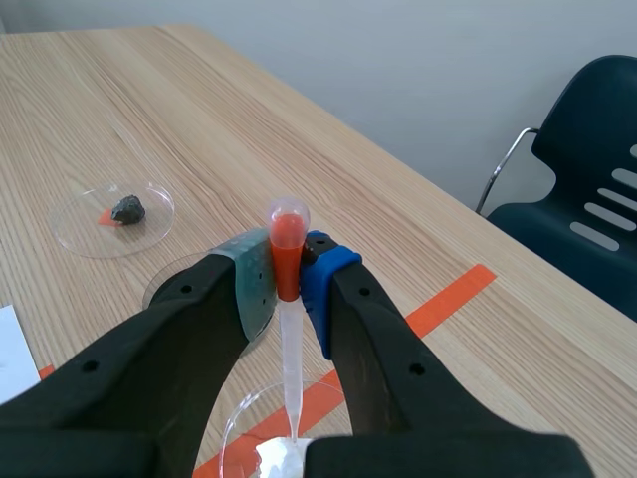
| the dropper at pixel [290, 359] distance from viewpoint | 13.9 cm. |
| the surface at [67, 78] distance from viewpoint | 49.9 cm. |
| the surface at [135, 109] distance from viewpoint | 46.9 cm. |
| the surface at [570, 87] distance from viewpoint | 74.1 cm. |
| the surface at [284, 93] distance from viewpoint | 56.0 cm. |
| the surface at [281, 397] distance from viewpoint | 23.6 cm. |
